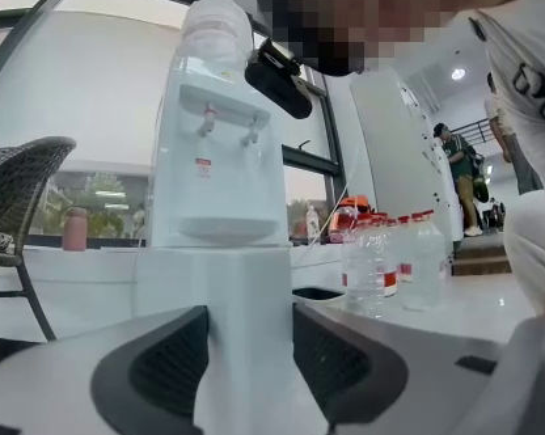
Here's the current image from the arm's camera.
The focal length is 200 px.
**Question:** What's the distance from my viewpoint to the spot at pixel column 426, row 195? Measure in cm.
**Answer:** around 118.3 centimeters

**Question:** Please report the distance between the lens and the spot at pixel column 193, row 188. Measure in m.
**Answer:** around 0.362 meters

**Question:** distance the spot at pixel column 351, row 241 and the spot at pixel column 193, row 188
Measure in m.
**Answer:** around 0.780 meters

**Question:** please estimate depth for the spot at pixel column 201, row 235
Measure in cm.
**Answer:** around 32.4 centimeters

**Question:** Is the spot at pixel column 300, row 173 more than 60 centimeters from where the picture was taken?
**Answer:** yes

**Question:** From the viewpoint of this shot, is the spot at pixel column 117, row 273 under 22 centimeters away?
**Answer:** no

